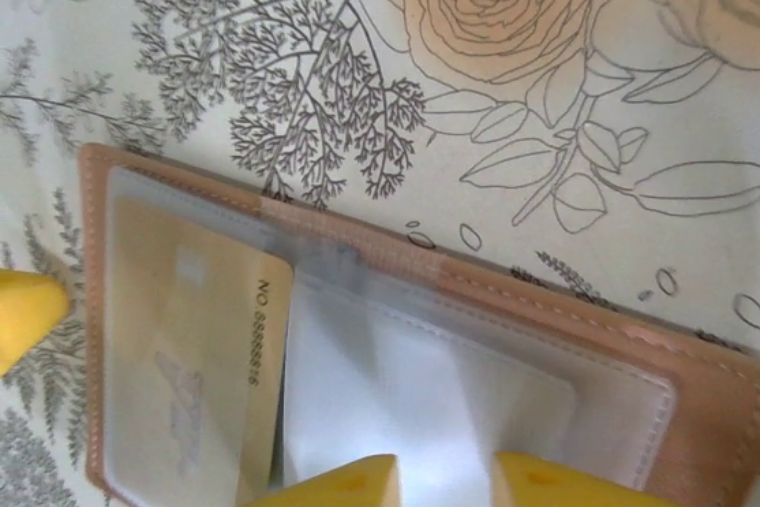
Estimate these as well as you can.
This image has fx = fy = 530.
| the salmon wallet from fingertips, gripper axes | Left by 2 inches / up by 1 inch / forward by 1 inch. |
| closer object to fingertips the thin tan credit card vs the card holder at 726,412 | The card holder. |
